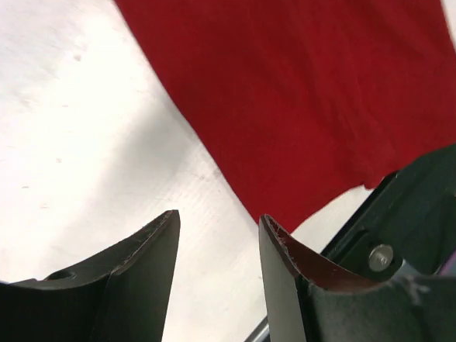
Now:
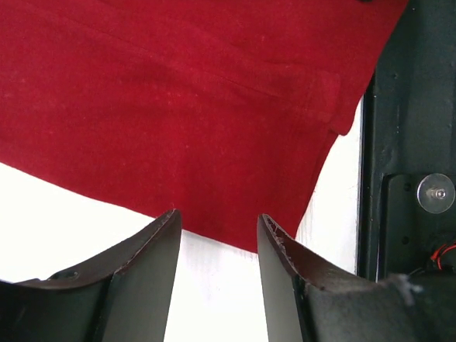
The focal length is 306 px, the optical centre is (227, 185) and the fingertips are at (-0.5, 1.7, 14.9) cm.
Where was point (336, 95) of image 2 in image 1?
[384, 162]
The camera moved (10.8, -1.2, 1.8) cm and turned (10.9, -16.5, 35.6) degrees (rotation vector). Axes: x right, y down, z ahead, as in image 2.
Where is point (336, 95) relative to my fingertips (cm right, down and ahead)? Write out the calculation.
Match in image 1: (384, 162)
Lens distortion: small
Without the rotation = (384, 162) rotated by (-10.9, 16.5, -35.6) degrees = (469, 86)
Disparity in x = 469 − 336 = 133 px
Pixels from centre = 469 − 227 = 242 px
Depth = (focal length × move right − pixels from centre × move ahead) ÷ disparity = (306 × 10.8 − 242 × 1.8) ÷ 133 = (3304.8 − 435.6) ÷ 133 = 2869.2 ÷ 133 = 21.6 cm
Right of the camera = (x − centre x) × depth ÷ focal length = (336 − 227) × 21.6 ÷ 306 = 7.7 cm
Down from the camera = (y − centre y) × depth ÷ focal length = (95 − 185) × 21.6 ÷ 306 = -6.4 cm
From the fingertips = (right, down, depth) − fingertips = (7.7, -6.4, 21.6) − (-0.5, 1.7, 14.9) = (8.2, -8.1, 6.7) cm
Between the fingers? no
